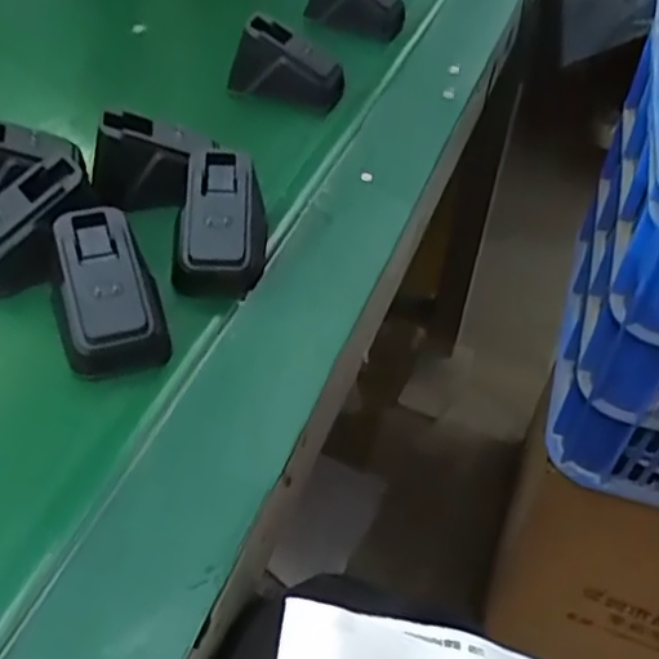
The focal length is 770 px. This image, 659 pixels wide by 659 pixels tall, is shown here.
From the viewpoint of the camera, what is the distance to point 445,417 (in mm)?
1215

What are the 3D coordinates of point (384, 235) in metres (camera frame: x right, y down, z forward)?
(0.030, -0.051, 0.414)

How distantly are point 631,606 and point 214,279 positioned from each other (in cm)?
64.2

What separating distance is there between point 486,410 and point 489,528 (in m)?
0.186

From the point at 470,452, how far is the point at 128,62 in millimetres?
837

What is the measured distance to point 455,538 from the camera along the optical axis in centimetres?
120.9

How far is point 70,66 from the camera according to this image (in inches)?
51.09

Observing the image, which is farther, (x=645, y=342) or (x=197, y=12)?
(x=197, y=12)

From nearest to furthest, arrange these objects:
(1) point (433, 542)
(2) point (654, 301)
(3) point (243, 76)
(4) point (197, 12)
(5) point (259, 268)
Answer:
(5) point (259, 268) → (3) point (243, 76) → (2) point (654, 301) → (4) point (197, 12) → (1) point (433, 542)

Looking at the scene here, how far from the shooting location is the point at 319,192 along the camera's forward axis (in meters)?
0.413

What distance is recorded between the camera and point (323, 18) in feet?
1.895

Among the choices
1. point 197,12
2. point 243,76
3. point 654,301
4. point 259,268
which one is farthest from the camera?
point 197,12

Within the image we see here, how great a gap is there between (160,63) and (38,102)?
31.4cm

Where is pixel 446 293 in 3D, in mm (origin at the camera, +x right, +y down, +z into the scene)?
(180, -55, 1174)

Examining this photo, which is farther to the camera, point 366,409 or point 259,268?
point 366,409

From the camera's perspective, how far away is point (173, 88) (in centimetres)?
125.4

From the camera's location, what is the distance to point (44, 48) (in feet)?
4.216

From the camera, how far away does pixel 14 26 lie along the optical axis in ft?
4.147

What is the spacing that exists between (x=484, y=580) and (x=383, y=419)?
298mm

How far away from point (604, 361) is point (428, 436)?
0.639 metres

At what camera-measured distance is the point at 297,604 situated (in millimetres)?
246

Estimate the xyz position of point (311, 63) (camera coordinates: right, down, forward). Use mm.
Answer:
(-11, -162, 466)

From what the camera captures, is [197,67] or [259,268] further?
[197,67]
